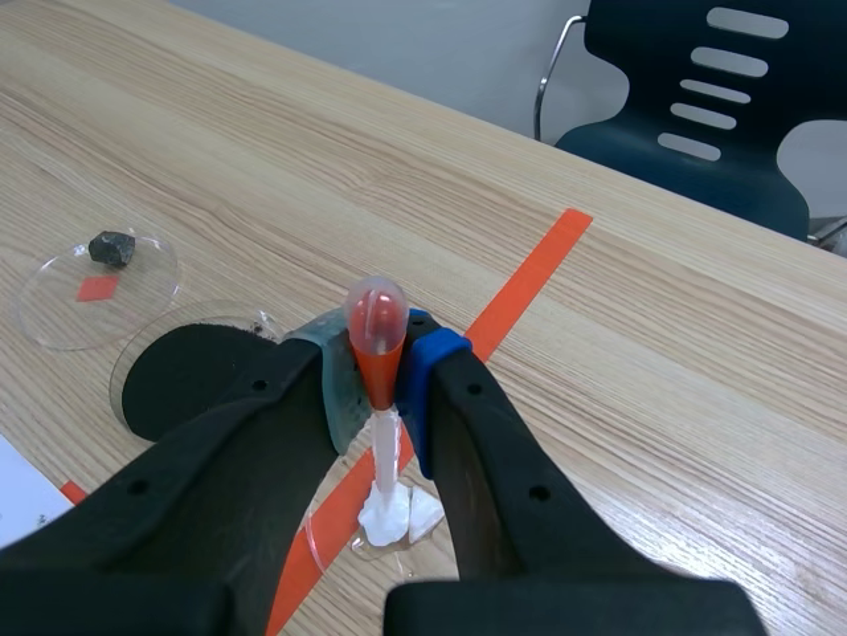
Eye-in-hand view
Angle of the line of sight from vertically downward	38°
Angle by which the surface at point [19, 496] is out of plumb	90°
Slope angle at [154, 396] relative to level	4°
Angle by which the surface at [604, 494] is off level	0°
